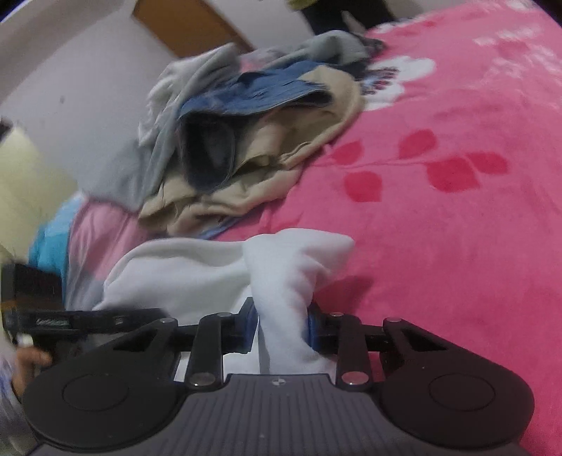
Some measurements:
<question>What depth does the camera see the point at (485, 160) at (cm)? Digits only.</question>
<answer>14.9</answer>
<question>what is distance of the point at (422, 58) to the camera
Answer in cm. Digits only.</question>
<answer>31.0</answer>
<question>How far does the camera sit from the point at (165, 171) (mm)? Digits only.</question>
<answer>353</answer>
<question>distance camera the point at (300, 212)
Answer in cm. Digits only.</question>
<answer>25.9</answer>
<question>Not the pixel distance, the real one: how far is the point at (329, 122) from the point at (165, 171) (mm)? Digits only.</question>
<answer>239</answer>
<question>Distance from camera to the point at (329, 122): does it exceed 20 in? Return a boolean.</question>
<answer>False</answer>
